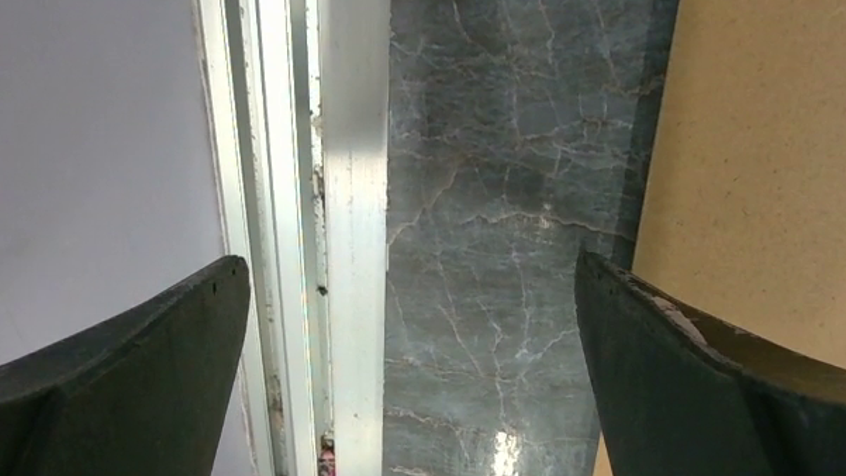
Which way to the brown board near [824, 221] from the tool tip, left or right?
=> right
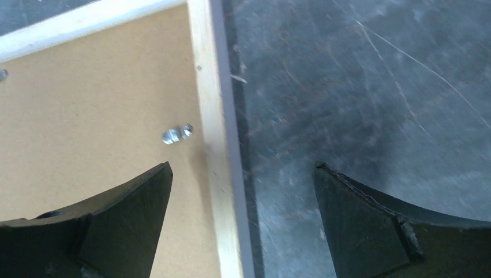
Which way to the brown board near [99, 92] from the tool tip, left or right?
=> left
